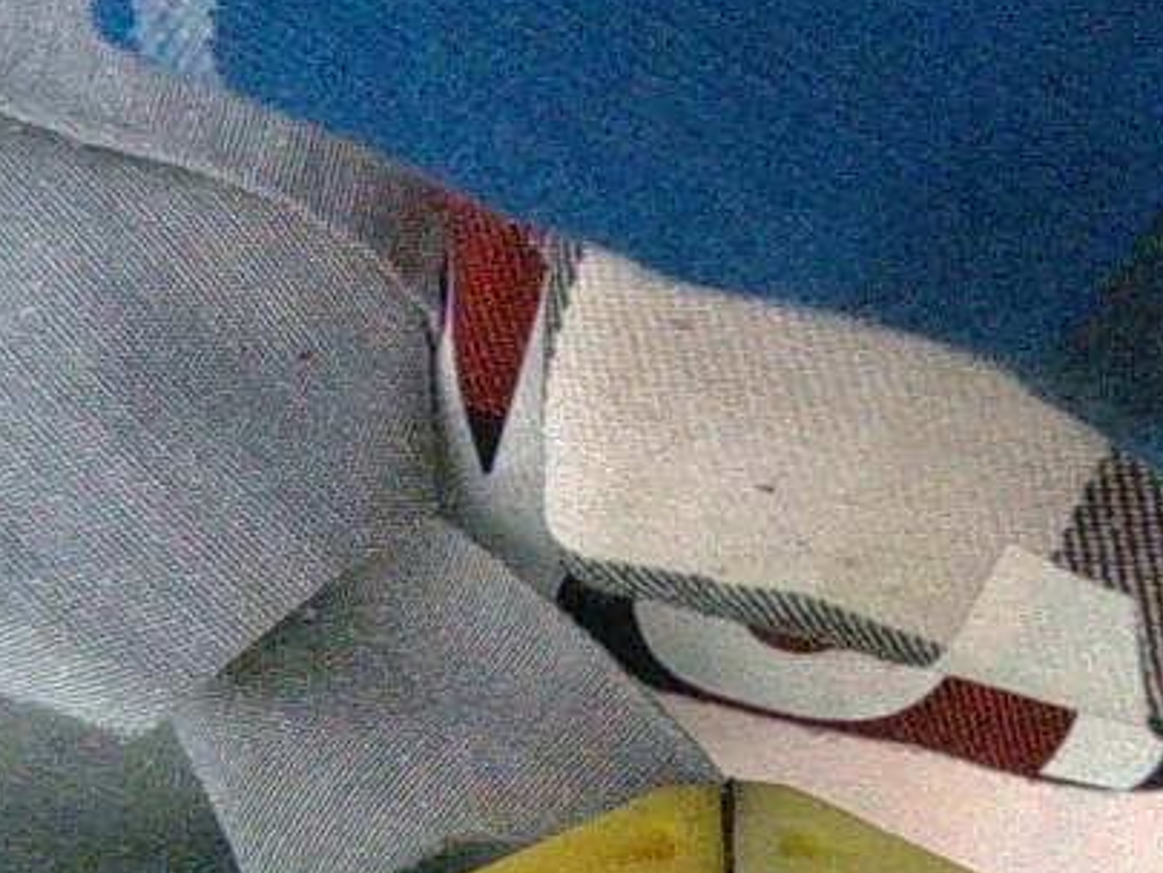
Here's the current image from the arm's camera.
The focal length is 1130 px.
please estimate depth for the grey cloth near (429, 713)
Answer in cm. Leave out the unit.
9.7

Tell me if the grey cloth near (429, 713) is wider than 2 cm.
yes

